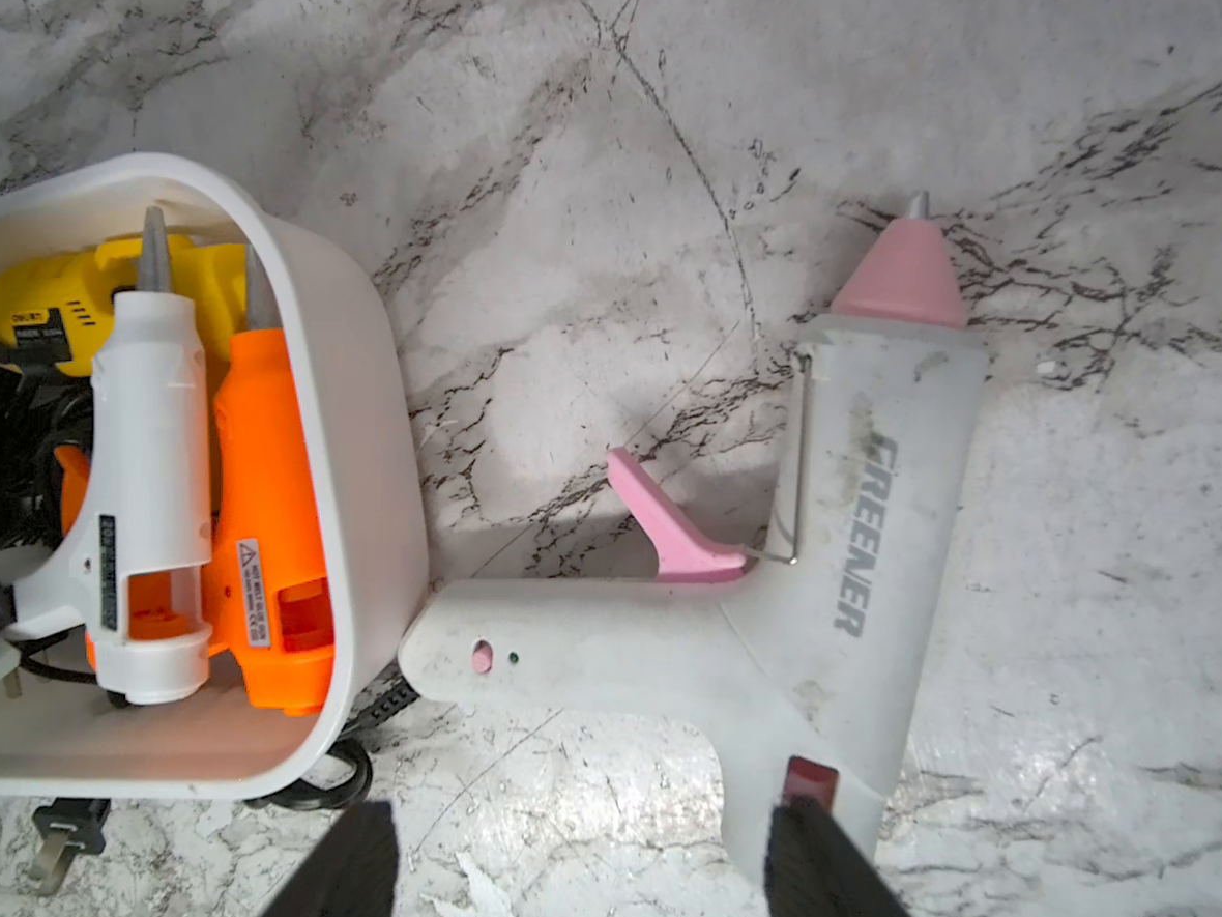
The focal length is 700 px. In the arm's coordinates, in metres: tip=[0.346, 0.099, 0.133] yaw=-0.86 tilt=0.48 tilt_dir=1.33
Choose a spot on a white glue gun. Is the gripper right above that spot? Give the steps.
White glue gun: pixel (776, 652)
Going straight down, the gripper lands at: (688, 634)
Offset right in the picture ≈ 0.023 m
Offset up in the picture ≈ 0.000 m
Picture right, in the arm's axes = (cos(yaw), sin(yaw)) = (cos(-0.86), sin(-0.86)) = (0.652, -0.758)
Picture up, in the arm's axes = (-sin(yaw), cos(yaw)) = (0.758, 0.652)
Move = offset right × picture right + offset up × picture up = 0.023 × (0.652, -0.758) + 0.000 × (0.758, 0.652) = (0.015, -0.017) m
New position = tip + move = (0.346, 0.099) + (0.015, -0.017) = (0.361, 0.082) m
Distance to move = √(0.015² + (-0.017)²) = 0.023 m
Lined up (within 0.02 m)? 0.023 ≥ 0.02, so no
